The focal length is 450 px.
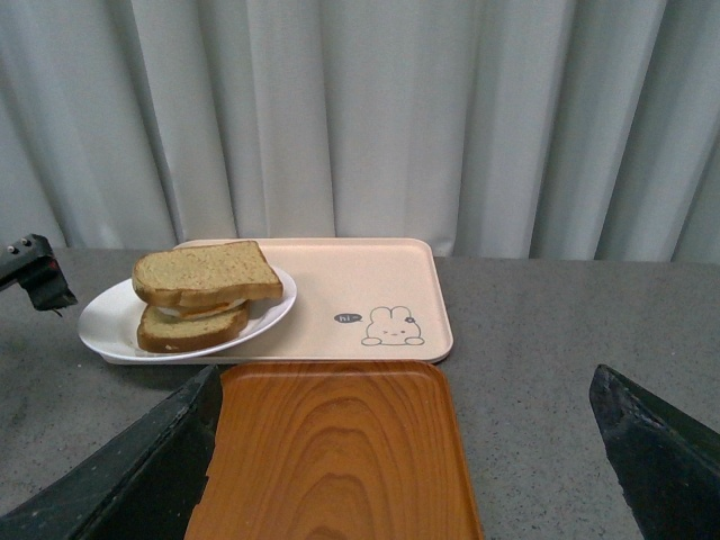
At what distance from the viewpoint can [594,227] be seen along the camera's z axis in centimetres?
63.3

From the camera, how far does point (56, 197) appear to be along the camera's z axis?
2.212ft

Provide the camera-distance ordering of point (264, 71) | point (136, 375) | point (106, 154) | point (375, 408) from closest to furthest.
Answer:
1. point (375, 408)
2. point (136, 375)
3. point (264, 71)
4. point (106, 154)

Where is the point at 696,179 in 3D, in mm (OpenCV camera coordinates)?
(449, -128, 592)

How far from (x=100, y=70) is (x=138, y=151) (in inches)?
4.11

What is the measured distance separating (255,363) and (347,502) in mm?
171

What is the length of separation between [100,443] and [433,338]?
332mm

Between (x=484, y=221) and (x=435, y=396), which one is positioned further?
(x=484, y=221)

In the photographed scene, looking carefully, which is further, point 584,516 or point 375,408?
point 375,408

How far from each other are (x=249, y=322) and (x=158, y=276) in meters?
0.106

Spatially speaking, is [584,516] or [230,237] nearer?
[584,516]

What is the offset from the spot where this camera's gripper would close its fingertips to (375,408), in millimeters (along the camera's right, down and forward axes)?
(5, 99, 305)

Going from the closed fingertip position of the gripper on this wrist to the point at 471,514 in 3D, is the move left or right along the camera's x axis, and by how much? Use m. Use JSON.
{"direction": "right", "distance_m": 0.071}

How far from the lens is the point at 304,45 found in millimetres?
523

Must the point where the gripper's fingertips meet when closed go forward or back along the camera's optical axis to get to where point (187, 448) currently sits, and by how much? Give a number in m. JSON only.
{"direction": "back", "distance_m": 0.018}

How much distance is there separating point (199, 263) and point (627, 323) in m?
0.489

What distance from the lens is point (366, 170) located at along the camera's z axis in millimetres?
618

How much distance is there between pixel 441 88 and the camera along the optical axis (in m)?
0.549

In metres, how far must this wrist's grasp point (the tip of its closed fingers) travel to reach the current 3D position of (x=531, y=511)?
0.294

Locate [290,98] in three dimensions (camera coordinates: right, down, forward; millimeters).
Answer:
(-86, -218, 551)

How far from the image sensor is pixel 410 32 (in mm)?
519

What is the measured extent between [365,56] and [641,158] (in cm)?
39.7

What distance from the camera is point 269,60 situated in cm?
52.4

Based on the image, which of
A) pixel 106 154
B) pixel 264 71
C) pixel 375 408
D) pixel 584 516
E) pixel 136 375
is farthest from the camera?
pixel 106 154

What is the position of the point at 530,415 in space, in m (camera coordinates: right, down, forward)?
(0.152, 0.126, 0.401)

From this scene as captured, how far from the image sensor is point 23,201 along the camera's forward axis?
2.176ft

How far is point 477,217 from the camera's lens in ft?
2.156
